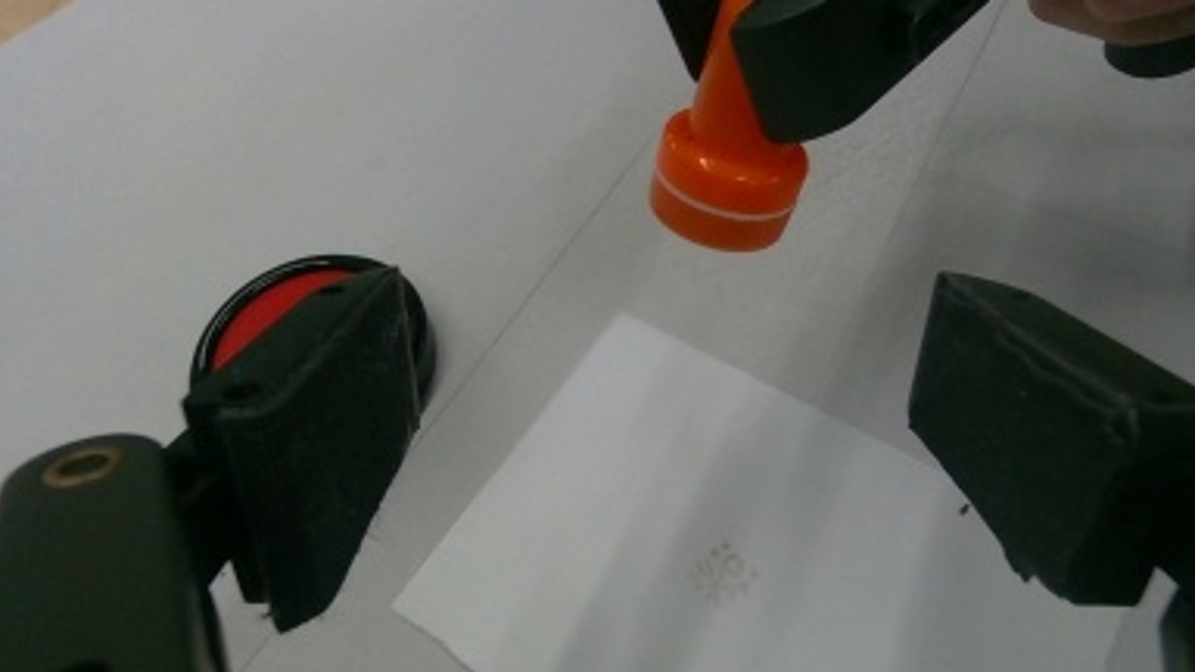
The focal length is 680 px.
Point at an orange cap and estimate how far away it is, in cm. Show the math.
Location: (726, 178)
Edge pixels: (691, 108), (805, 159)
Apparent size = √((805 - 691)² + (159 - 108)²) = 125 px
Physical size ≈ 2.1 cm
Distance from the camera = focal length · physical size / apparent size = 680 · 2.1 / 125 = 11.4 cm
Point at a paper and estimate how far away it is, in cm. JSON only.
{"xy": [714, 577], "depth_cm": 16.7}
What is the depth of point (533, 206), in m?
0.24
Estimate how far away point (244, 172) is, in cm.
25.3
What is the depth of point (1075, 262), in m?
0.21
